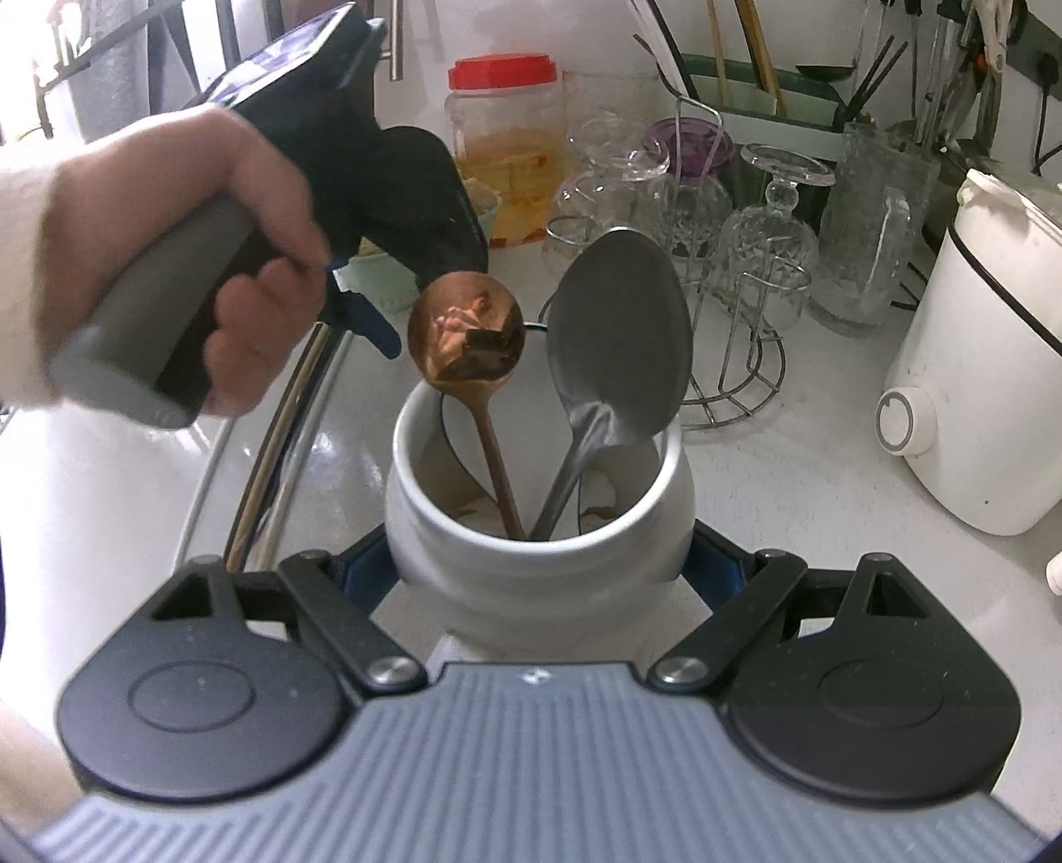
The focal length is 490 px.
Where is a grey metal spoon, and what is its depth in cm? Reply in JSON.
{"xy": [620, 331], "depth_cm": 10.0}
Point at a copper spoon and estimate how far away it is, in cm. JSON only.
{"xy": [468, 338], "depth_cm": 11.1}
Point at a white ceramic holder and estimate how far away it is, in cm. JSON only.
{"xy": [540, 587], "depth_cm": 9.0}
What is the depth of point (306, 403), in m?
0.294
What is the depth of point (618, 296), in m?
0.097
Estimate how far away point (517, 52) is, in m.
0.376
